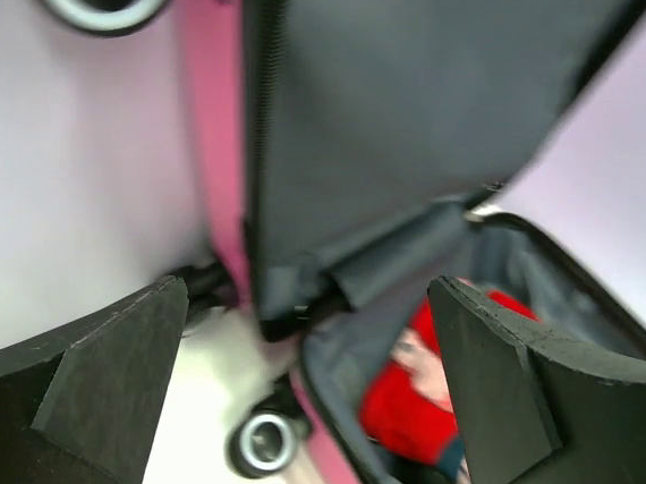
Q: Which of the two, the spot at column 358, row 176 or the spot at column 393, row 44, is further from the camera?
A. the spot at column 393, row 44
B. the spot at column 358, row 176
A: B. the spot at column 358, row 176
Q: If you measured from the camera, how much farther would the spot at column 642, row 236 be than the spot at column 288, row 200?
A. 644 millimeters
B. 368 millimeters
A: B. 368 millimeters
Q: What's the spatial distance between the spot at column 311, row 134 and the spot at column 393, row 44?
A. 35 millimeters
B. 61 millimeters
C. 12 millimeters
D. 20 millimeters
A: B. 61 millimeters
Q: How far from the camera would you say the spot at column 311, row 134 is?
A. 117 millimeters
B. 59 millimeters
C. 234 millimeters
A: C. 234 millimeters
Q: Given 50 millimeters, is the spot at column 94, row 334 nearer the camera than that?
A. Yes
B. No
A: B. No
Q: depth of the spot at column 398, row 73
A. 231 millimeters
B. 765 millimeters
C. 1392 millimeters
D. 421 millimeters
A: A. 231 millimeters
